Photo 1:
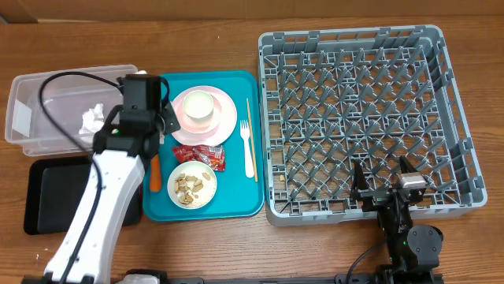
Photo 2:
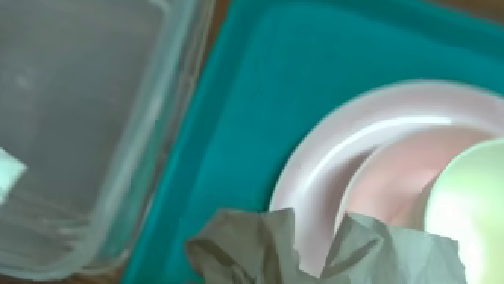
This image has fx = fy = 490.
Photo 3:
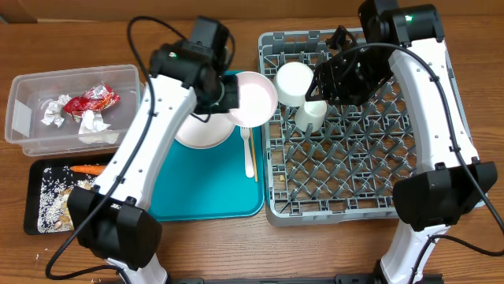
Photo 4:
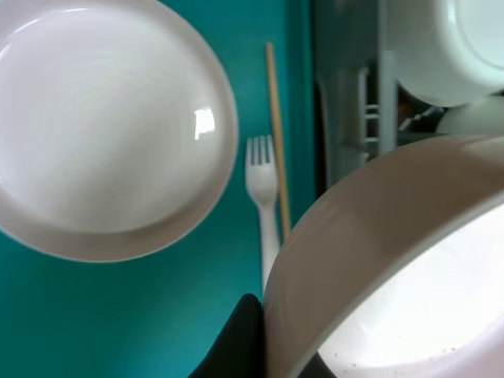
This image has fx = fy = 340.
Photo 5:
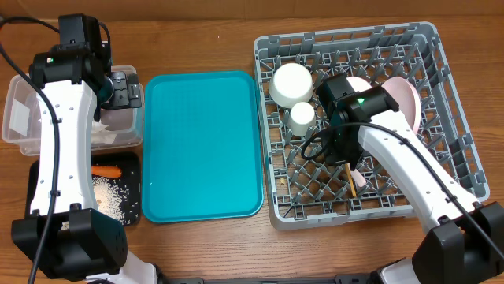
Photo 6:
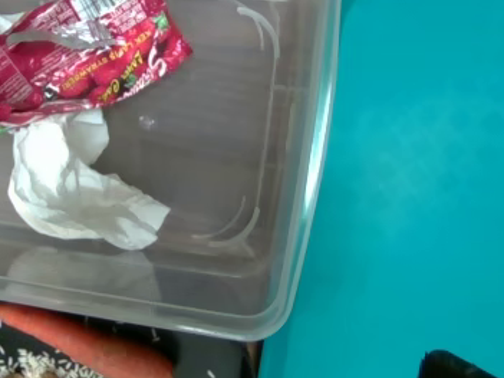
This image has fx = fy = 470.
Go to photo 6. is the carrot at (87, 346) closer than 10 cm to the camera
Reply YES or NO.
NO

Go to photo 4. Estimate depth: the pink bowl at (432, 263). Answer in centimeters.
Roughly 10.6 cm

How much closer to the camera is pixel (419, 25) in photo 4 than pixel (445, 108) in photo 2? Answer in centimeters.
7.9 cm

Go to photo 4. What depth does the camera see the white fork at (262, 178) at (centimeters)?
Roughly 27.4 cm

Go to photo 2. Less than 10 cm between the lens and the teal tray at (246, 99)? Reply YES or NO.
NO

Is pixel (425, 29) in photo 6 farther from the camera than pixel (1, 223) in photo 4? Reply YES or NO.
YES

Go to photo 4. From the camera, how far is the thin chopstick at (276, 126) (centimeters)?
Roughly 27.0 cm

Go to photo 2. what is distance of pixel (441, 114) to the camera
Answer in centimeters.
Roughly 27.4 cm

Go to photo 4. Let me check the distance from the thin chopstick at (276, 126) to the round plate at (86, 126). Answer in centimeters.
Roughly 14.0 cm

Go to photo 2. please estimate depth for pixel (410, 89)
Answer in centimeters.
Roughly 27.4 cm

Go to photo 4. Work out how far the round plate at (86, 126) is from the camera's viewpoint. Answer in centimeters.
Roughly 24.7 cm

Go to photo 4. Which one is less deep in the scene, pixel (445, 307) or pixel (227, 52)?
Pixel (445, 307)

